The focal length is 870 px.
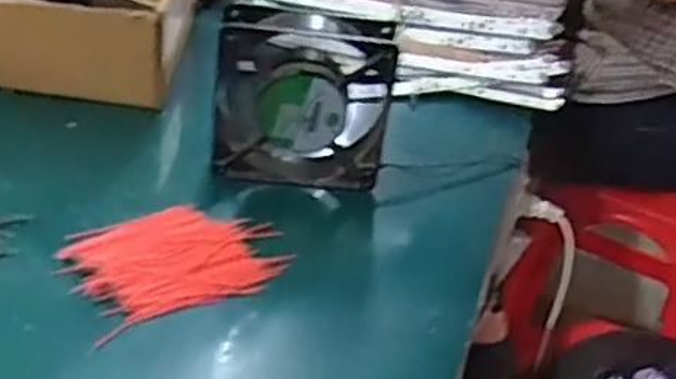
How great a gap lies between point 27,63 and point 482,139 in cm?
36.2

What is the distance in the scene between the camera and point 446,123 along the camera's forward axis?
724 millimetres

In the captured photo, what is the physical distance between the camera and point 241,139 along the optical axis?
2.029 ft

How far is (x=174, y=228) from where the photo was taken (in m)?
0.55

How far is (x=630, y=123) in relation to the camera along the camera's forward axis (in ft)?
3.71

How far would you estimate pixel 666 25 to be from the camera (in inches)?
41.69

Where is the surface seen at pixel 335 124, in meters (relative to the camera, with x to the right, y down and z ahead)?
(-0.002, -0.045, 0.607)

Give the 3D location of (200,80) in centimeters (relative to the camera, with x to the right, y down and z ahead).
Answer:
(-12.0, -9.5, 77.1)

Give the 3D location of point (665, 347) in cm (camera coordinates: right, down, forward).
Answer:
(32.0, 15.5, 84.1)

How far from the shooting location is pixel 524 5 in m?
0.96

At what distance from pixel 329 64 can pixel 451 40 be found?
270 millimetres

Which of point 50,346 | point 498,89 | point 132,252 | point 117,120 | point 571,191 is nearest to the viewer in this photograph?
point 50,346

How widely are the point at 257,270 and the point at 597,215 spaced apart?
32.09 inches

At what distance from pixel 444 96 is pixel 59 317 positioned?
1.283 feet

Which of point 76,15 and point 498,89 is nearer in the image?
point 76,15

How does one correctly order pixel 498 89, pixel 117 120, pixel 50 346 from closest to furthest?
pixel 50 346 < pixel 117 120 < pixel 498 89

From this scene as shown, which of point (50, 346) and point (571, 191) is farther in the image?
point (571, 191)

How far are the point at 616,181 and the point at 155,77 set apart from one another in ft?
2.55

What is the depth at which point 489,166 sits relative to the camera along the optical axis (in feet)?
2.26

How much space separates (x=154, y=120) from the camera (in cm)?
70.0

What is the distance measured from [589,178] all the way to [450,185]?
632 millimetres

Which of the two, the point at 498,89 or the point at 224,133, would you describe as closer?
the point at 224,133

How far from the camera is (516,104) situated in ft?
2.50
